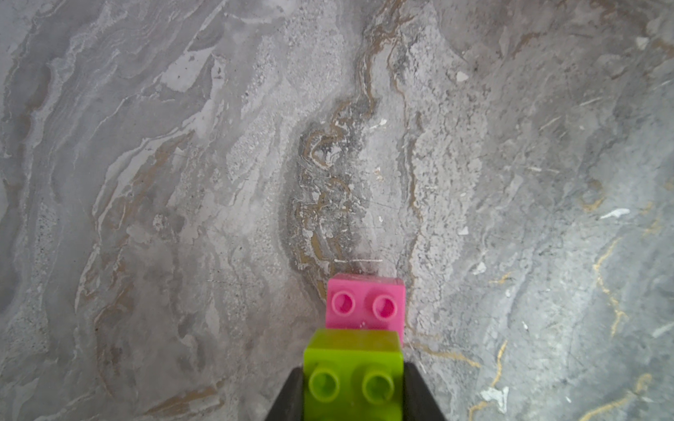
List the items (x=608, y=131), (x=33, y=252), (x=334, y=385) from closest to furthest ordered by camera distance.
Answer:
(x=334, y=385), (x=608, y=131), (x=33, y=252)

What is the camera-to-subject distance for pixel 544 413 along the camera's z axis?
125 millimetres

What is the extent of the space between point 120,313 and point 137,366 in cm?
3.1

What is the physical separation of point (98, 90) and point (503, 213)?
250 millimetres

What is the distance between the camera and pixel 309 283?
0.497 ft

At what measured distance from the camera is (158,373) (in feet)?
0.54

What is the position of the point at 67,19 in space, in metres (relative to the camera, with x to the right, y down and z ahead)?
(-0.173, -0.115, 0.193)

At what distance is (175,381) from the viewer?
16.2 cm

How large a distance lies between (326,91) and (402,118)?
0.04 m

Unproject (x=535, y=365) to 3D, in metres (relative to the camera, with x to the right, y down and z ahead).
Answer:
(0.097, 0.071, 0.128)

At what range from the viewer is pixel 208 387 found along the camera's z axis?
0.518 ft

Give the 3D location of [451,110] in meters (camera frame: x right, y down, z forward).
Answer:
(0.061, -0.049, 0.145)

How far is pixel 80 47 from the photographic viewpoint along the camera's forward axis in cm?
19.0

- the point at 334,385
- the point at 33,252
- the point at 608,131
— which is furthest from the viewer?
the point at 33,252

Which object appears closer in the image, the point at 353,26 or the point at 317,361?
the point at 317,361

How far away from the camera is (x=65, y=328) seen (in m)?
0.18

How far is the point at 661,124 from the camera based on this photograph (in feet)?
0.41

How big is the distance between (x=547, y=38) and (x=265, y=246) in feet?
0.59

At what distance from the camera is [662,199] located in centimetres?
12.3

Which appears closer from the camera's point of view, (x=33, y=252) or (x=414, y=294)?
(x=414, y=294)

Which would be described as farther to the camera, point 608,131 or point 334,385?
point 608,131

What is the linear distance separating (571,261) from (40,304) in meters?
0.31

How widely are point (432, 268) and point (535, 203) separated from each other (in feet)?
0.20
